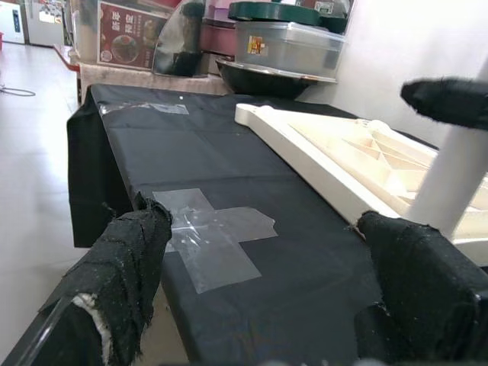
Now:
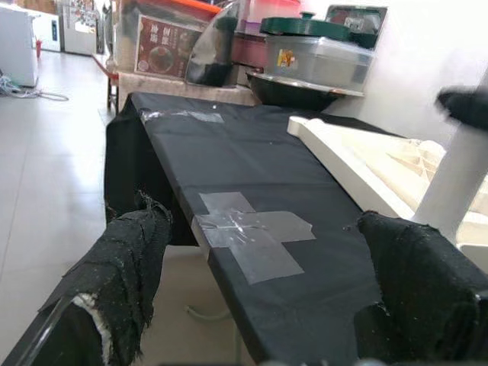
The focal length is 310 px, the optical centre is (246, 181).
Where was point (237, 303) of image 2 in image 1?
[182, 317]
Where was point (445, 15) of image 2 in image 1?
out of view
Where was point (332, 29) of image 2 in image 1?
[301, 13]
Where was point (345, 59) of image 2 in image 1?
[316, 45]
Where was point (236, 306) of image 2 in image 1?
[182, 320]
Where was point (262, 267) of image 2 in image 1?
[214, 272]
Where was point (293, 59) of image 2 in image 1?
[263, 45]
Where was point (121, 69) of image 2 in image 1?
[83, 60]
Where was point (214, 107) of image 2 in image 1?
[181, 97]
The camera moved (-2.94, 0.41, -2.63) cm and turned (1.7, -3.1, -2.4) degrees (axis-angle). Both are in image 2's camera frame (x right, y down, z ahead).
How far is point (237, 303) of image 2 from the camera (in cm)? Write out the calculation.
Match in image 1: (182, 317)
Lens distortion: small
Without the rotation = (182, 317) rotated by (-1.7, 3.1, 2.4) degrees = (193, 324)
Shift in x = 193 − 237 = -44 px
Pixels from centre = 193 − 246 = -53 px
Depth = (focal length × move right − pixels from centre × move ahead) / shift = (310 × (-2.94) − (-53) × (-2.63)) / (-44) = (-911.4 − 139.39) / (-44) = -1050.79 / (-44) = 23.9 cm
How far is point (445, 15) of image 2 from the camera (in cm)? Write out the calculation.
Match in image 1: out of view, so can't triangulate
Estimated depth ≈ 89.8 cm
